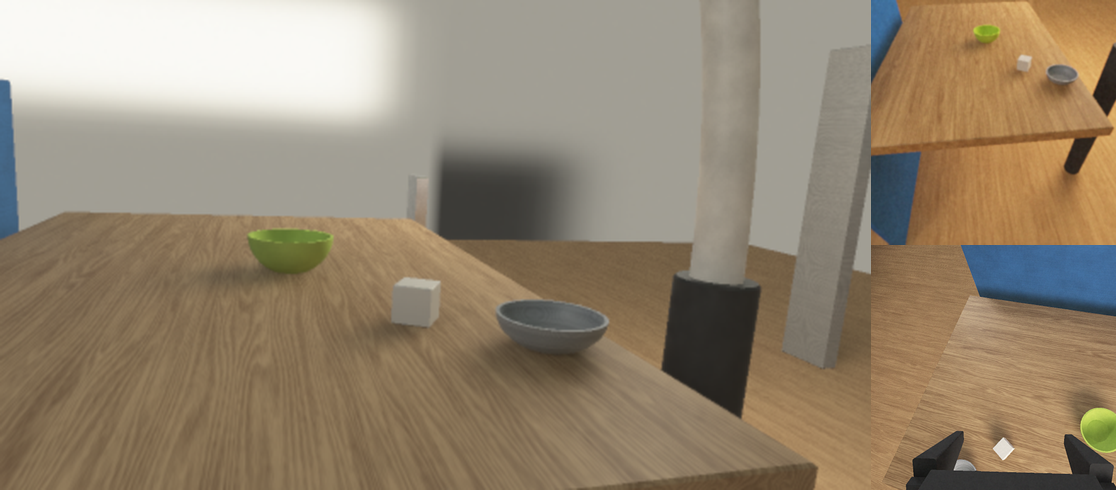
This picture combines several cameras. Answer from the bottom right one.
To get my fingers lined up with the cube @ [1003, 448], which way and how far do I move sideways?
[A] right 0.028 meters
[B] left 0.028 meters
[B] left 0.028 meters

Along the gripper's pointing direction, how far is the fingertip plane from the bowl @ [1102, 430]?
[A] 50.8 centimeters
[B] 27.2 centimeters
[B] 27.2 centimeters

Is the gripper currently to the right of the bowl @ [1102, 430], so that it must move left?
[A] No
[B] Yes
[A] No

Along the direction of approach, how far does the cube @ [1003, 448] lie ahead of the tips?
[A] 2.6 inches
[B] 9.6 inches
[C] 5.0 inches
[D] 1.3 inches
[B] 9.6 inches

